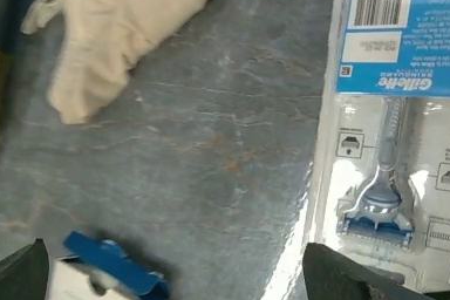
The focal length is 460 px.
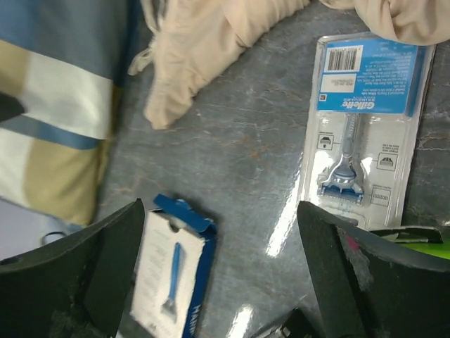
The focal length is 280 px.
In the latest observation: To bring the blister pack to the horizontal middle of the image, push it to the left.
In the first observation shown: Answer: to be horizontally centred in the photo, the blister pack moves left.
